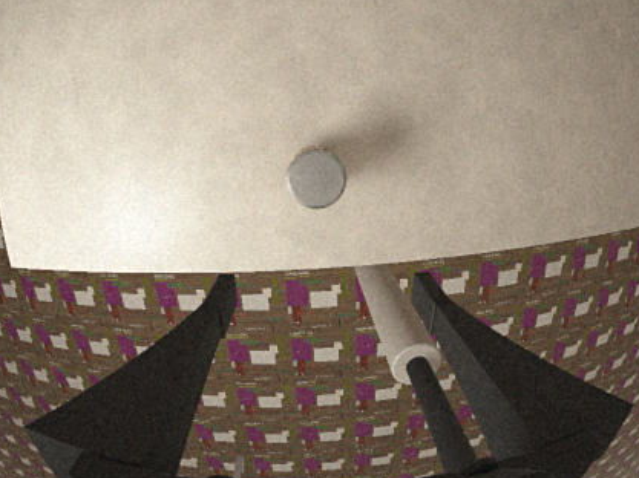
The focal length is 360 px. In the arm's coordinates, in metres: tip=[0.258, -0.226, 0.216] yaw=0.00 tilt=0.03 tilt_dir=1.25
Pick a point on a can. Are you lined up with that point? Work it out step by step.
Can: at (316, 178)
Spot straight below the gripper: (310, 183)
Offset right in the picture ≈ 0.006 m
Offset up in the picture ≈ 0.006 m
Picture right, in the arm's axes = (cos(yaw), sin(yaw)) = (cos(0.00), sin(0.00)) = (1.000, 0.000)
Picture up, in the arm's axes = (-sin(yaw), cos(yaw)) = (0.000, 1.000)
Move = offset right × picture right + offset up × picture up = 0.006 × (1.000, 0.000) + 0.006 × (0.000, 1.000) = (0.006, 0.006) m
New position = tip + move = (0.258, -0.226) + (0.006, 0.006) = (0.264, -0.220) m
Length of the move = √(0.006² + 0.006²) = 0.008 m
Lined up (within 0.02 m)? 0.008 < 0.02, so yes
